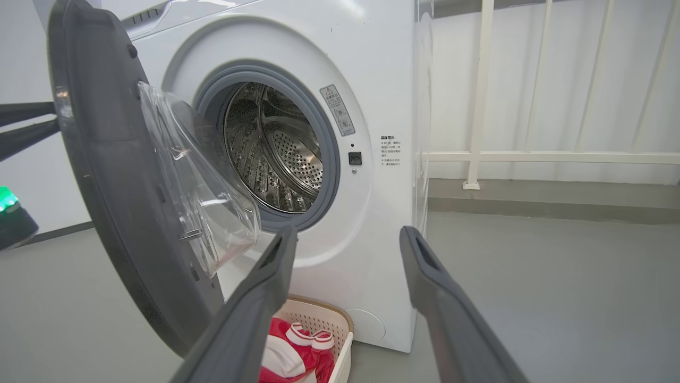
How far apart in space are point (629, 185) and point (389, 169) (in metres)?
1.440

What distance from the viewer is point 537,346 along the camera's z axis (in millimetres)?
595

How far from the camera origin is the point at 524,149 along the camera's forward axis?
1169 millimetres

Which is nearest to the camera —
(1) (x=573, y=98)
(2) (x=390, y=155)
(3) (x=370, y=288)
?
(2) (x=390, y=155)

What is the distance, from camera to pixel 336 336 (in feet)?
1.985

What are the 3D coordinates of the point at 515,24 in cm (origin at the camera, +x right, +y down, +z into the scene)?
(71.5, -75.7, 101.0)

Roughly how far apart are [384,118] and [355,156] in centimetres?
8.5

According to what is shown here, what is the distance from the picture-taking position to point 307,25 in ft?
1.220

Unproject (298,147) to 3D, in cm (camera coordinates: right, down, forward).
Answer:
(-13.5, -22.2, 88.3)

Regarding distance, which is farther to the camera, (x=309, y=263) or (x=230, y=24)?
(x=309, y=263)

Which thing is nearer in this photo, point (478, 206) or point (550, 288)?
point (550, 288)

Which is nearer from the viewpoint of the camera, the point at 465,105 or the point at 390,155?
the point at 390,155

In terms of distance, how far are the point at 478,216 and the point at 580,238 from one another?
366 mm

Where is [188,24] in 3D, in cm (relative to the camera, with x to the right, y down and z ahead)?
(-26.2, -32.8, 44.3)

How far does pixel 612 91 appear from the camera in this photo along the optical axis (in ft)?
3.220

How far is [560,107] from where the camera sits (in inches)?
41.95

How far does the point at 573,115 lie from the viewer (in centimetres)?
105.9

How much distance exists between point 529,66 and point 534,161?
43.9cm

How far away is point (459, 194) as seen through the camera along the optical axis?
1229 mm

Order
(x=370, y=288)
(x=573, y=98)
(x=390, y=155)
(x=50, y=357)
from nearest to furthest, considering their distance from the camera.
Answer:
(x=390, y=155), (x=370, y=288), (x=50, y=357), (x=573, y=98)

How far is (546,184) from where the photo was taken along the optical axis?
4.039 ft

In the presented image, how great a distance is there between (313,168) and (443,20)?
866mm

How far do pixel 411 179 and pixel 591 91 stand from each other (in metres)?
1.111
